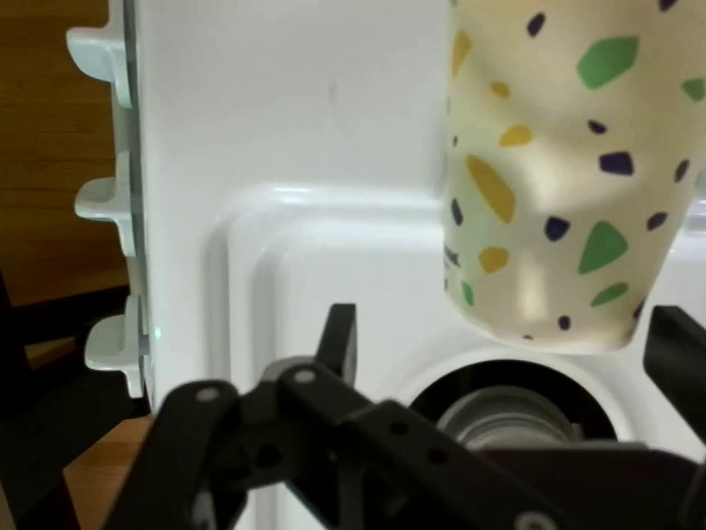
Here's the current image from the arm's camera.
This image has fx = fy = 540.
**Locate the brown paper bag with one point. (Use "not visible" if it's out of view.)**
not visible

